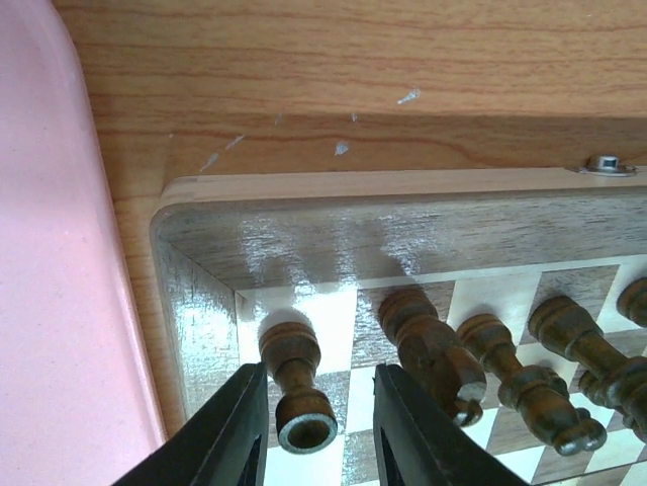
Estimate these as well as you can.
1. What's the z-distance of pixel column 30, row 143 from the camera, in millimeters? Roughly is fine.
Roughly 97 mm.
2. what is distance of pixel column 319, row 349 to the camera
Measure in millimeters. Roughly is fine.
Roughly 111 mm.
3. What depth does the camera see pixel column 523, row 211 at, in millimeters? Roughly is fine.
Roughly 111 mm.
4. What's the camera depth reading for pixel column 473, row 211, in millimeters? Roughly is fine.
Roughly 107 mm.
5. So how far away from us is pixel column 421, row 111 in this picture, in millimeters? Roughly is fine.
Roughly 117 mm.
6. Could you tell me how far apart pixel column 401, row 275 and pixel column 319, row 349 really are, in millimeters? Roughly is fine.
Roughly 31 mm.
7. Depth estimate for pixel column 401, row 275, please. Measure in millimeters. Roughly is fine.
Roughly 111 mm.
